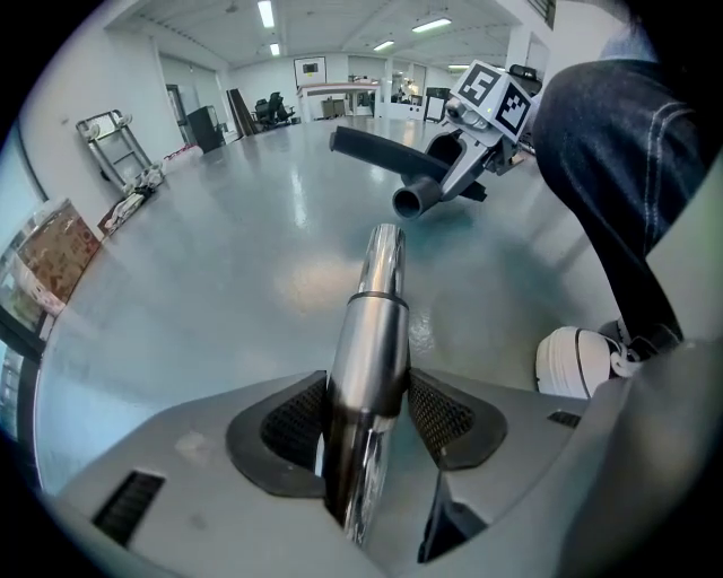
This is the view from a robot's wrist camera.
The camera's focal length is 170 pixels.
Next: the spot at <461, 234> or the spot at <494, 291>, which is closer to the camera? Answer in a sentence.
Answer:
The spot at <461, 234> and the spot at <494, 291> differ in depth, and the closer of them is the spot at <494, 291>.
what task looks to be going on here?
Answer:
Fitting tube parts together, by the look of it
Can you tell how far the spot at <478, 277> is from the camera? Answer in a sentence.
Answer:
Seen from the camera, the spot at <478, 277> lies at a depth of 20.3 centimetres.
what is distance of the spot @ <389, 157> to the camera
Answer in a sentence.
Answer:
The distance between the lens and the spot @ <389, 157> is 18.5 centimetres.
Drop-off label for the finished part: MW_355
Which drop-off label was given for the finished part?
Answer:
The finished part's drop-off label is MW_355.
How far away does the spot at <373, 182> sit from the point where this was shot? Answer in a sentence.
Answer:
The distance between the lens and the spot at <373, 182> is 32.4 centimetres.
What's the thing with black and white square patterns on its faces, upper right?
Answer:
A hand-held gripper with fiducial markers
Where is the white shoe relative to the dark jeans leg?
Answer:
The white shoe is at the bottom of the dark jeans leg, resting on the floor.
